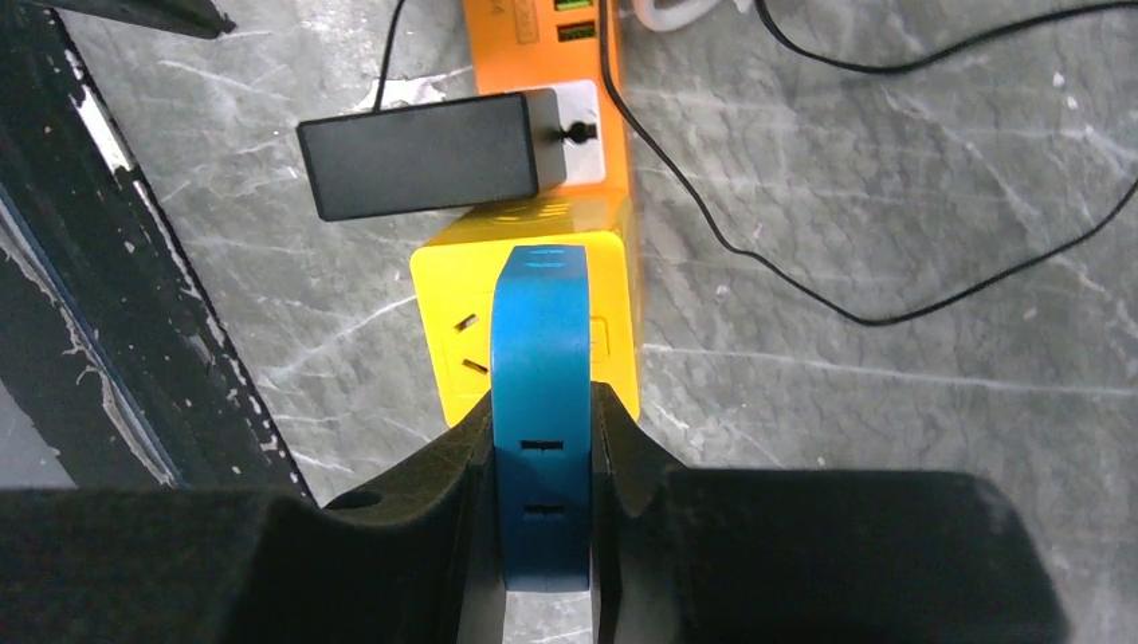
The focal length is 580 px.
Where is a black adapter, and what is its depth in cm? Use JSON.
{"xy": [456, 153], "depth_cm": 16.4}
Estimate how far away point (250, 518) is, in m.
0.035
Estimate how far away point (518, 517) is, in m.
0.102
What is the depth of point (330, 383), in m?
0.276
